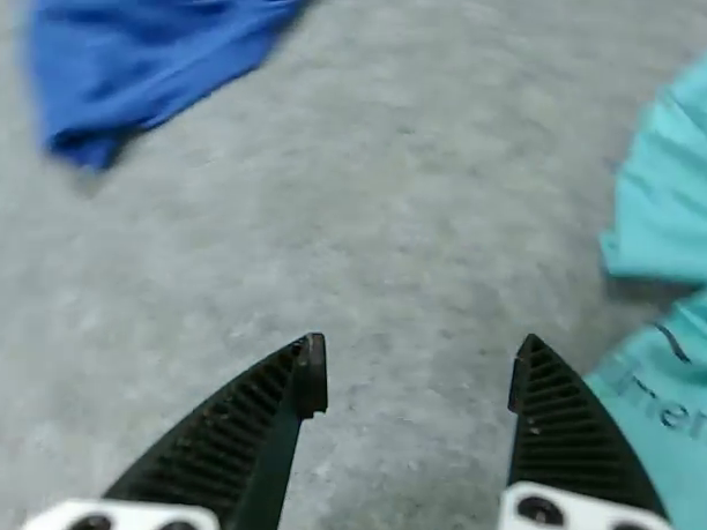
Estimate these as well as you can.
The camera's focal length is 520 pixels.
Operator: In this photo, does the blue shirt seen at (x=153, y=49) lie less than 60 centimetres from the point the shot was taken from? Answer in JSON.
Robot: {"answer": true}
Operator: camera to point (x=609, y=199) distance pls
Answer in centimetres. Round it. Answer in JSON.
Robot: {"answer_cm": 27}
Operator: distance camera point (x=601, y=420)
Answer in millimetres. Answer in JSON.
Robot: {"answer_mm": 95}
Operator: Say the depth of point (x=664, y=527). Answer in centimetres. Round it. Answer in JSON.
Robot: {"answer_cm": 7}
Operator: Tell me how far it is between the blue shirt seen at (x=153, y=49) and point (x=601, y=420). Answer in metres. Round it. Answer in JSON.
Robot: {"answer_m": 0.29}
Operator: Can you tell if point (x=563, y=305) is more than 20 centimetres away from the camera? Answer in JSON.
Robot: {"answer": true}
